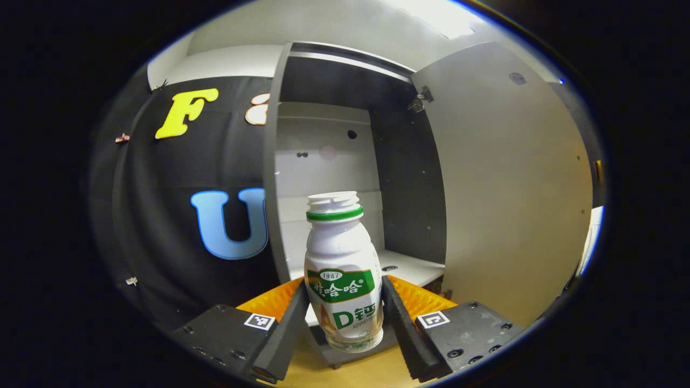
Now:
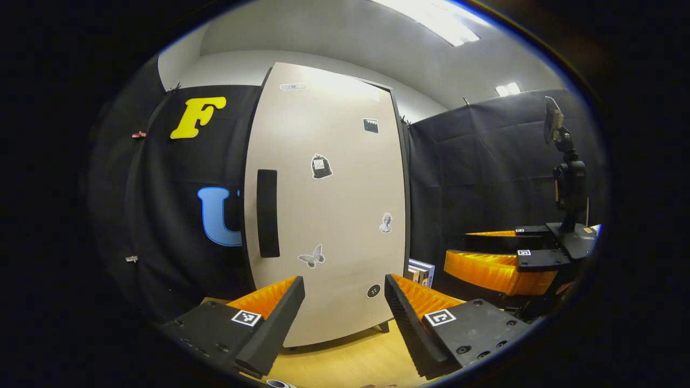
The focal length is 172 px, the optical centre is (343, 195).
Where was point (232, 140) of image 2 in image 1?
[228, 134]
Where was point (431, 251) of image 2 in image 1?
hidden
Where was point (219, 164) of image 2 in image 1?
[213, 164]
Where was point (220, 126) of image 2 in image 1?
[212, 120]
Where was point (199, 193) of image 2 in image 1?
[193, 199]
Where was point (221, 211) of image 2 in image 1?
[221, 219]
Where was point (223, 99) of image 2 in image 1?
[214, 91]
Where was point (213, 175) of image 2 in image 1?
[207, 178]
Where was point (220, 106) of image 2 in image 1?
[212, 99]
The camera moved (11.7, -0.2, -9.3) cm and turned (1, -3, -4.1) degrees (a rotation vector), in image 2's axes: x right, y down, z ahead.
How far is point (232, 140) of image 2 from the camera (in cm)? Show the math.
Match in image 1: (228, 134)
Lens distortion: too large to triangulate
Depth by eye ≈ 68.9 cm
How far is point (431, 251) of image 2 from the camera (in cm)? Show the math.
Match in image 1: hidden, so can't triangulate
Depth by eye ≈ 106.2 cm
